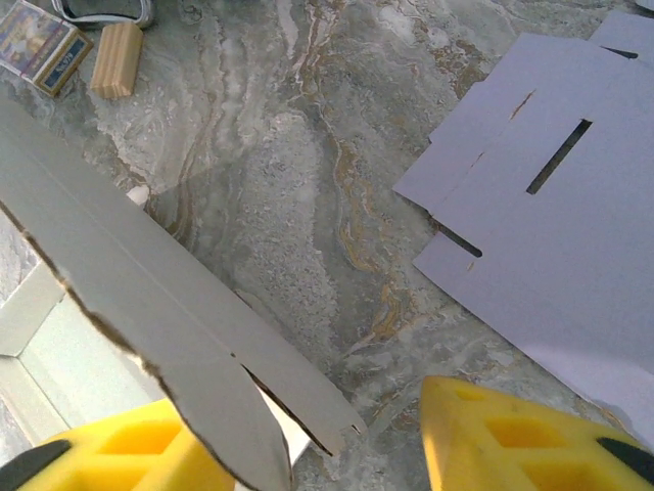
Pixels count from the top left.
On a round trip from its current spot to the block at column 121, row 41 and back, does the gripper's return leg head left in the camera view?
no

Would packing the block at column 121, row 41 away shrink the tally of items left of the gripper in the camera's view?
yes

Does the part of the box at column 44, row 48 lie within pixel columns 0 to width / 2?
yes

